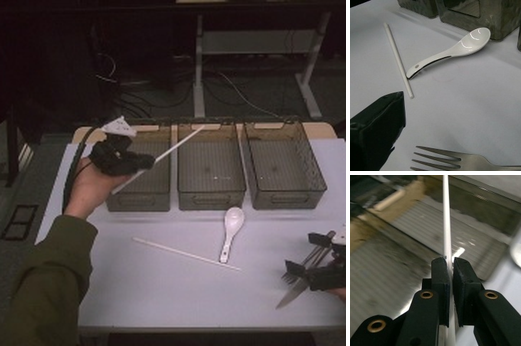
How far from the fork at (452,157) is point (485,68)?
0.120 m
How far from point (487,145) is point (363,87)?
0.190 m
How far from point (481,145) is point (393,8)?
0.434 m
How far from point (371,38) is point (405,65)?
0.145 m
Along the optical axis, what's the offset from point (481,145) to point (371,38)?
0.210 m
